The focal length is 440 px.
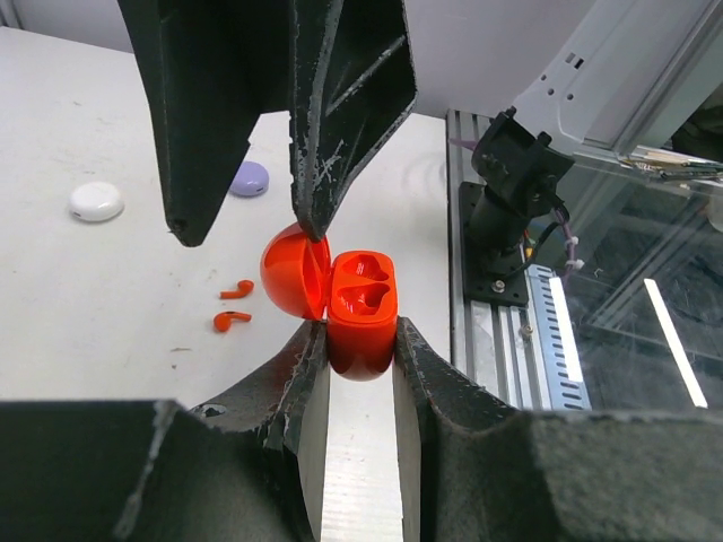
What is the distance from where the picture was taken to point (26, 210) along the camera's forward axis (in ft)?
1.45

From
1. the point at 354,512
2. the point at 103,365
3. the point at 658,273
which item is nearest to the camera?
the point at 354,512

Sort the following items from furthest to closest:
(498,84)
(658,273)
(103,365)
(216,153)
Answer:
1. (498,84)
2. (658,273)
3. (103,365)
4. (216,153)

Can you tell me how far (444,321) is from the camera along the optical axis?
435 millimetres

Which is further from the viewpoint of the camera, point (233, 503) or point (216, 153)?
point (216, 153)

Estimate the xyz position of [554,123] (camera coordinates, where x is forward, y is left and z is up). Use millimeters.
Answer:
(392, -171, 135)

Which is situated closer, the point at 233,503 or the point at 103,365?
the point at 233,503

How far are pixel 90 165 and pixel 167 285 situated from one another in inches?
8.18

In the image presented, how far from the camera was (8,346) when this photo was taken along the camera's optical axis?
34.7 cm

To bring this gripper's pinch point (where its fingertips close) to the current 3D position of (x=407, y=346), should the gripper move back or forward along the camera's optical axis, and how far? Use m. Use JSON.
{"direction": "back", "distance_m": 0.035}

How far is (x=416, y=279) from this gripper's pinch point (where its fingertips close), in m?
0.32

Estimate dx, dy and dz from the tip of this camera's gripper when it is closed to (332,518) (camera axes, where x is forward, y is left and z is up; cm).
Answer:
(15.6, 2.0, -15.1)

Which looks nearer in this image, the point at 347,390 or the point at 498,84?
the point at 347,390

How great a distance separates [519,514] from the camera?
0.04m

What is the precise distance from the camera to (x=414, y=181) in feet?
1.91

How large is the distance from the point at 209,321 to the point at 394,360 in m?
0.30

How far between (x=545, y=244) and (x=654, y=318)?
144 mm

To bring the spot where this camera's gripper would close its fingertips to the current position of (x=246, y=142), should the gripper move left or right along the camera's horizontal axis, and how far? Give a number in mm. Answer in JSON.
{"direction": "left", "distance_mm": 46}

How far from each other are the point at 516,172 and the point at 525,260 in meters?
0.13

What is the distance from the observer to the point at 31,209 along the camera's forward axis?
44.4cm

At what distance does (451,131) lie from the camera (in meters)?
0.69

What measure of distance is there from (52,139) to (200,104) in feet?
1.63

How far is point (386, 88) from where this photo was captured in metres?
0.16

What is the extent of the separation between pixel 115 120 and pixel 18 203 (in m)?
0.18

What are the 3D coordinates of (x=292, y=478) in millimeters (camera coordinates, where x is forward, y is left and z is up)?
(73, 12, -34)

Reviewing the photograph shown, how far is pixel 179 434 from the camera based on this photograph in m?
0.04

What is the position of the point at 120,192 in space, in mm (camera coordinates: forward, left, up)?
(460, 253, 87)
